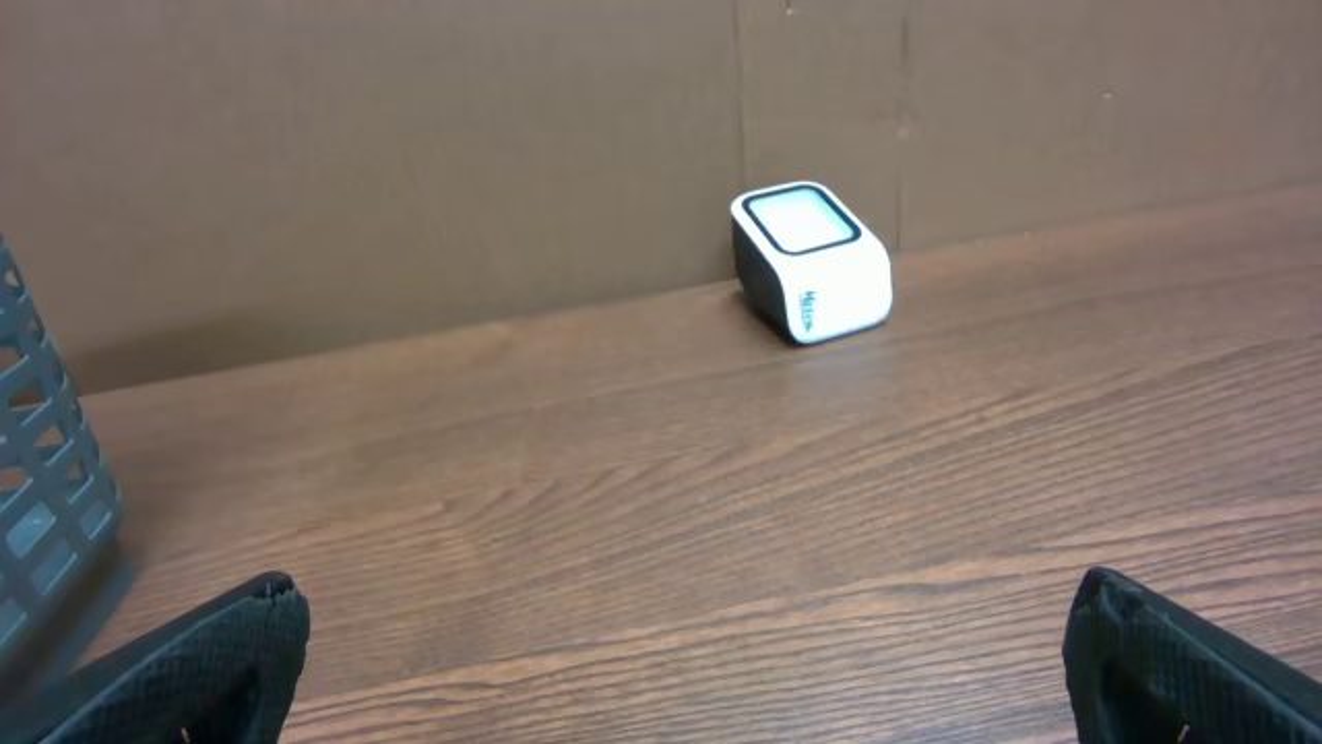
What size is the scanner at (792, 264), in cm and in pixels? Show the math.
Physical size ≈ 11.4 cm
Edges: (739, 278), (882, 243)
Size in the image = √((882 - 739)² + (278 - 243)²) = 147 px
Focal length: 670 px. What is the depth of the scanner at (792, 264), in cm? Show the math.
Depth = focal length · physical size / size in the image = 670 · 11.4 / 147 = 52.0 cm
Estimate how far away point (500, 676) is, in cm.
28.8
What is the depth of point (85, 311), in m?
0.590
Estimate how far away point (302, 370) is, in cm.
57.8
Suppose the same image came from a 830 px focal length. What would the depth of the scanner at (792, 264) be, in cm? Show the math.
Depth = focal length · physical size / size in the image = 830 · 11.4 / 147 = 64.4 cm
